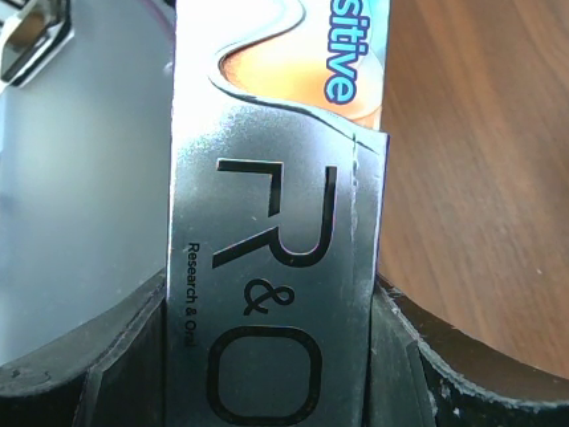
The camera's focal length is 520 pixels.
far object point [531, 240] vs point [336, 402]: point [531, 240]
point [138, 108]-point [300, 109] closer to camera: point [300, 109]
